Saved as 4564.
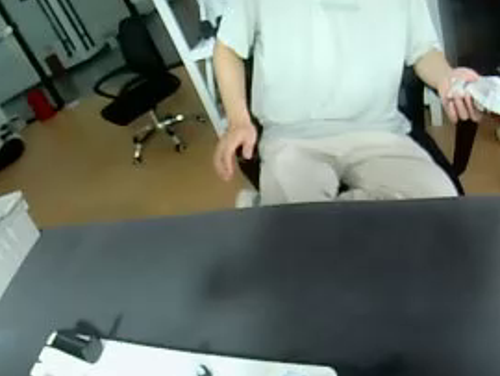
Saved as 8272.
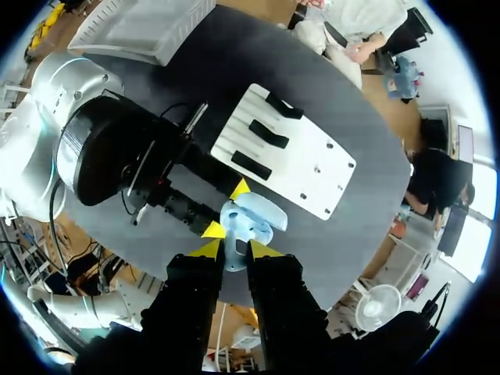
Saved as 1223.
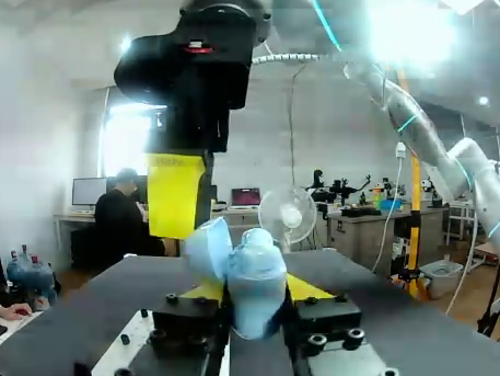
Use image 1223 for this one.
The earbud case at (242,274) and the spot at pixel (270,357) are 0.23 m apart.
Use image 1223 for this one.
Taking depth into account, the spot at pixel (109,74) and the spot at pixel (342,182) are 3.01 m apart.
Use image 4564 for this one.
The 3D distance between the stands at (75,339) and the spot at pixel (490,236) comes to 0.40 m.
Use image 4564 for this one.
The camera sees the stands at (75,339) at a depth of 0.32 m.
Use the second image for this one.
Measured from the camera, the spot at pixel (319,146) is 0.31 m away.
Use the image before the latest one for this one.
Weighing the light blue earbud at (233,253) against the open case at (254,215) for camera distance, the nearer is the light blue earbud.
